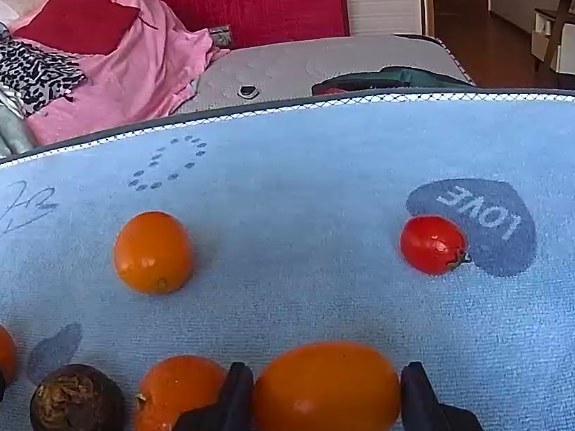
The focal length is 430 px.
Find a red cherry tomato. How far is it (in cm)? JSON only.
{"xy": [432, 244], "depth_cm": 16.6}
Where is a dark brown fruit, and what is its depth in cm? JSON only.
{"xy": [77, 414], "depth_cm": 12.6}
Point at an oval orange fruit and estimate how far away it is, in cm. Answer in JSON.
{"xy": [326, 400], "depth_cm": 10.5}
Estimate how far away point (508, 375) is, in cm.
13.9
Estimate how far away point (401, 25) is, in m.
2.724
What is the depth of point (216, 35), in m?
2.379
